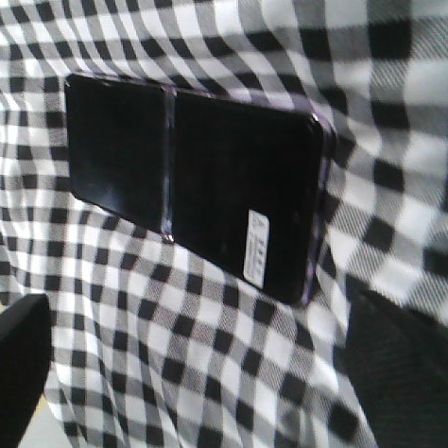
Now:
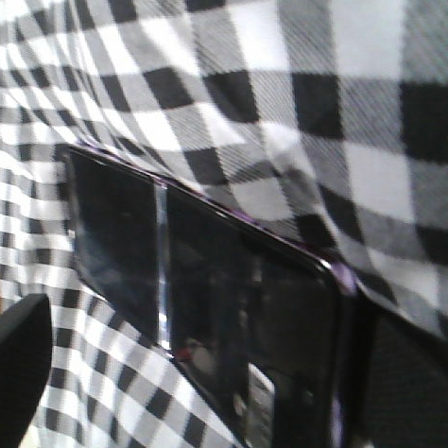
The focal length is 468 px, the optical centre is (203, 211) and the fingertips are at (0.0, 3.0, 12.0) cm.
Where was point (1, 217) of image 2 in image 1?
out of view
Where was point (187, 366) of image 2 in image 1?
[186, 237]
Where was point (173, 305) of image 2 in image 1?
[175, 193]
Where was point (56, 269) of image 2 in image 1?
[43, 193]
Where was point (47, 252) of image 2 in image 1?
[35, 178]
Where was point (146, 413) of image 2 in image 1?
[151, 280]
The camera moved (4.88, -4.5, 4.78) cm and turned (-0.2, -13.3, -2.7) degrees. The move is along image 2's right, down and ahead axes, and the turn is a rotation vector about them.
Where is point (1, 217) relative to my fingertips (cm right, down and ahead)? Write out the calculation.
Match in image 1: out of view, so can't triangulate
Depth ≈ 28.3 cm
Right of the camera = (x - centre x) × depth / focal length = (1 - 203) × 28.3 / 468 = -12.2 cm
Down from the camera = (y - centre y) × depth / focal length = (217 - 211) × 28.3 / 468 = 0.4 cm
From the fingertips = (right, down, depth) - fingertips = (-12.2, 0.4, 28.3) - (0.0, 3.0, 12.0) = (-12.2, -2.6, 16.3) cm
Between the fingers? no
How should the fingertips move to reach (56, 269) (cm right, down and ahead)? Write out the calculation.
Match in image 1: (43, 193)
Lens distortion: small
Without the rotation = (43, 193) rotated by (0.2, 13.3, 2.7) degrees = (158, 188)
Disparity in x = 158 - 56 = 102 px
Pixels from centre = 158 - 203 = -45 px
Depth = (focal length × move right - pixels from centre × move ahead) / disparity = (468 × 4.88 - (-45) × 4.78) / 102 = (2283.84 - (-215.1)) / 102 = 2498.94 / 102 = 24.5 cm
Right of the camera = (x - centre x) × depth / focal length = (56 - 203) × 24.5 / 468 = -7.7 cm
Down from the camera = (y - centre y) × depth / focal length = (269 - 211) × 24.5 / 468 = 3.0 cm
From the fingertips = (right, down, depth) - fingertips = (-7.7, 3.0, 24.5) - (0.0, 3.0, 12.0) = (-7.7, 0.0, 12.5) cm
Between the fingers? no
